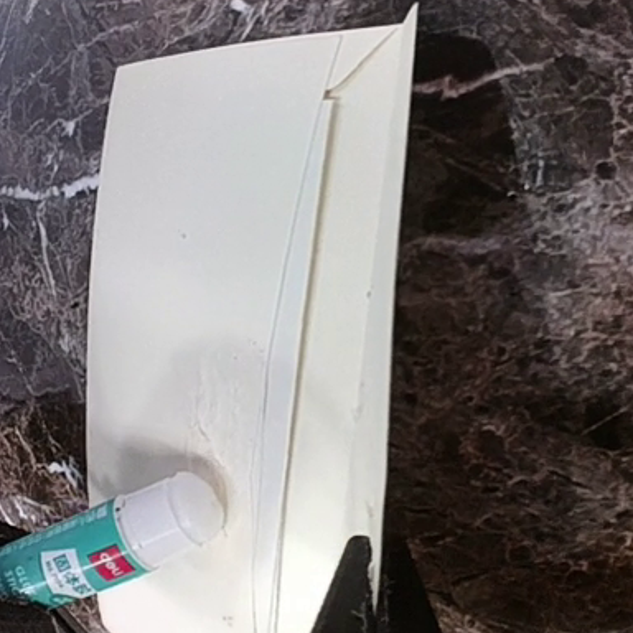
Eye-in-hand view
Q1. Would moving the gripper 0.9 cm in its pointing direction leave it still before the green glue stick at (116, 541)?
Options: No | Yes
A1. Yes

Q2. Is the envelope at (244, 277) to your left, gripper-wise?
Options: No | Yes
A2. Yes

Q3. Q: lateral offset of the green glue stick at (116, 541) from the end effector's fingertips.
Options: left: 6.7 cm | right: 6.7 cm
A3. left: 6.7 cm

Q4. Suppose you drive the end effector forward by 10 cm. Would you still come up short of the envelope at (244, 277)?
Options: Yes | No
A4. No

Q5. In this image, is the white cap at (170, 516) less than 20 cm from the tips of the fingers?
Options: Yes | No
A5. Yes

